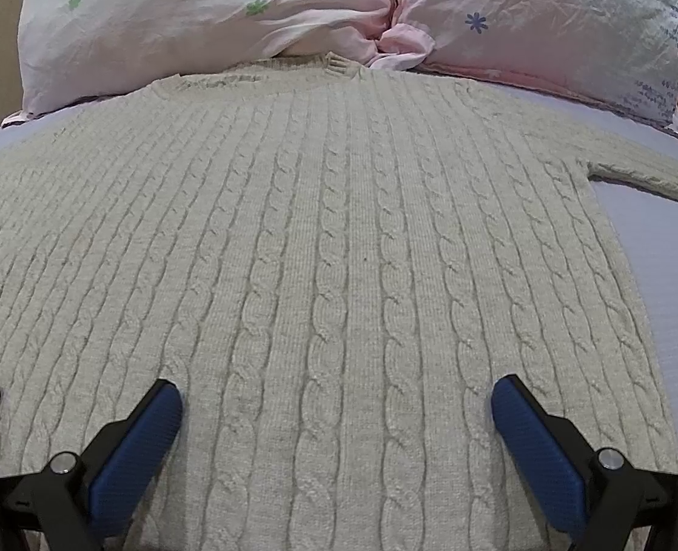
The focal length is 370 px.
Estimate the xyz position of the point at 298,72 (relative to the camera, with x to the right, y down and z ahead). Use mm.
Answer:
(-39, -201, 326)

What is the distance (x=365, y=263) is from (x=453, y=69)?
0.33 metres

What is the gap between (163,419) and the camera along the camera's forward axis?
0.09 metres

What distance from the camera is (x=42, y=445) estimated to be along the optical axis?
0.286ft

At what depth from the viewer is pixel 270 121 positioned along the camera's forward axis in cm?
24.1

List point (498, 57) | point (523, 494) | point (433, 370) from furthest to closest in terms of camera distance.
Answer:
point (498, 57) > point (433, 370) > point (523, 494)

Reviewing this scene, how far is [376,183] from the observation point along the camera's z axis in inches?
7.37

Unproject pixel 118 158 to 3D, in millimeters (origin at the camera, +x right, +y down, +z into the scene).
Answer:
(-151, -82, 214)

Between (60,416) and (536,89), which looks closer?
(60,416)

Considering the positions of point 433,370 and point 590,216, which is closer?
point 433,370

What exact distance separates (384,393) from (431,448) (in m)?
0.02

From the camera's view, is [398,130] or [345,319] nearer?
[345,319]

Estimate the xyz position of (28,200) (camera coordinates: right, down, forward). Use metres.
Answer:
(-0.215, -0.055, 0.187)

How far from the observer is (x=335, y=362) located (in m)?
0.12

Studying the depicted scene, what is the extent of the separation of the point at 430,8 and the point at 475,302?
1.130 feet

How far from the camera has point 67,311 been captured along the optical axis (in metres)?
0.13

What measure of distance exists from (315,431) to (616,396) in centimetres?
11.0

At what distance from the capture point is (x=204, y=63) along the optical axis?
339 millimetres

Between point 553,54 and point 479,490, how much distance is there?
1.414 feet

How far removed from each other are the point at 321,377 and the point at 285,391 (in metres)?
0.01

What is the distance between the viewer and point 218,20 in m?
0.30

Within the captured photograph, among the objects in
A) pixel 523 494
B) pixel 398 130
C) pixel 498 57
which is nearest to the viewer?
pixel 523 494

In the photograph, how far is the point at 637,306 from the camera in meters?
0.13
